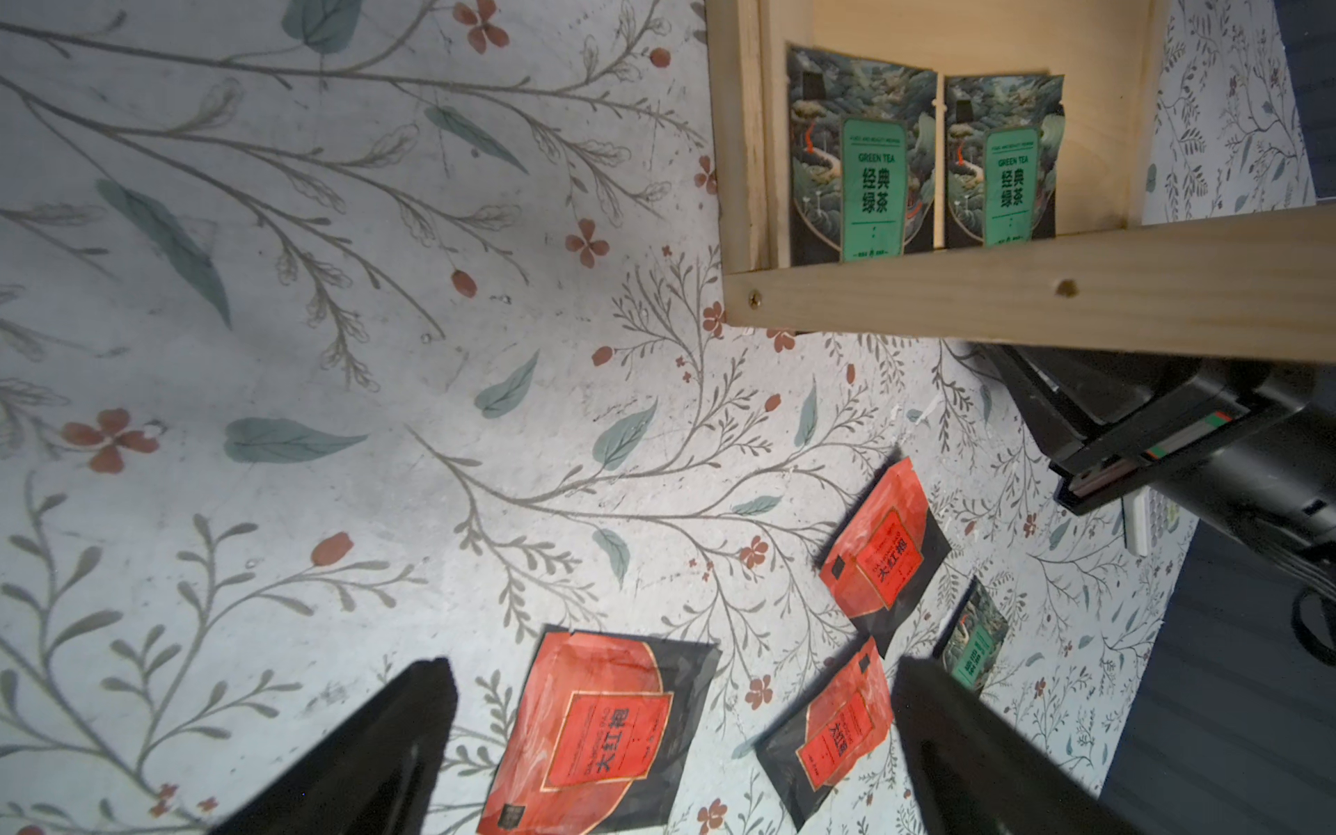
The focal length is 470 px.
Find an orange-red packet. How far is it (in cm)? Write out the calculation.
Position in the image: (809, 752)
Opposite edges: (776, 788), (885, 679)
Apparent size = sqrt((885 - 776)**2 + (788 - 679)**2) = 154 px
Real size ~ 8.5 cm
Depth = focal length * real size / apparent size = 470 * 8.5 / 154 = 25.9 cm
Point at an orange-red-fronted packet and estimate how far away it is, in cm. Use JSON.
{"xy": [614, 694], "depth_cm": 19.2}
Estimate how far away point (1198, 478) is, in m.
0.196
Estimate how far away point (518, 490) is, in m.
0.163
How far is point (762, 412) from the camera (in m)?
0.207
